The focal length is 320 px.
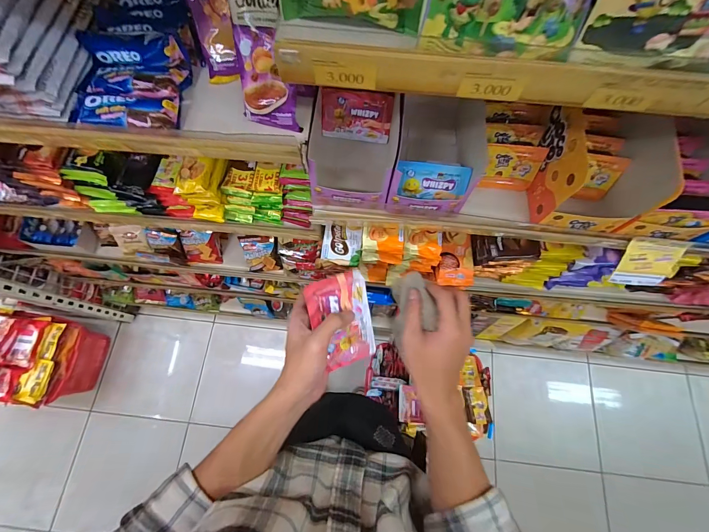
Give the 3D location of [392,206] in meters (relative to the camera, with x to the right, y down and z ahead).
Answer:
(0.055, -0.087, 0.467)

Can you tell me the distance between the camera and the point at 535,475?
1255mm

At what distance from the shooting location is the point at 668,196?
38.0cm

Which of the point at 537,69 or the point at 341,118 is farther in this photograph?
the point at 341,118

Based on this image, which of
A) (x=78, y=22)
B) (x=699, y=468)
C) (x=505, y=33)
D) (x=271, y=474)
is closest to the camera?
(x=505, y=33)

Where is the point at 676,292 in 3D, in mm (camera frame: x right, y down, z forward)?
(677, 56, 674)

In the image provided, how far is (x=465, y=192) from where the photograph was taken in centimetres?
43.6

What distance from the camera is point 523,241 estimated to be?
21.58 inches

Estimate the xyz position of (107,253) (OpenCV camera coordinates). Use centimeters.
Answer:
(-64.7, -3.2, 83.9)

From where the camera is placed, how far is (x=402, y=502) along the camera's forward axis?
359 mm

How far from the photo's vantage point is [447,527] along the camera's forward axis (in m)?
0.332

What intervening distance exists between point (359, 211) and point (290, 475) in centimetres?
35.2

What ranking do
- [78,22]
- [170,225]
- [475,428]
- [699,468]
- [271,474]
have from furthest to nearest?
[699,468] → [475,428] → [170,225] → [78,22] → [271,474]

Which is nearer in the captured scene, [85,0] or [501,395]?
[85,0]

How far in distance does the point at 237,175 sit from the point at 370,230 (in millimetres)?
238

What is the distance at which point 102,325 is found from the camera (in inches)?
49.81

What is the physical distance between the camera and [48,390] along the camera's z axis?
1061mm

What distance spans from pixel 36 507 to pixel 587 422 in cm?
208.2

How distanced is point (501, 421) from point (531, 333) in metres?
0.481

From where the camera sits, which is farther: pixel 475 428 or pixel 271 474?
pixel 475 428

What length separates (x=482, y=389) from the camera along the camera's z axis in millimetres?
1033

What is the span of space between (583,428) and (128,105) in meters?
1.678

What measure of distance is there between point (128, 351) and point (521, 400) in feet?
5.397
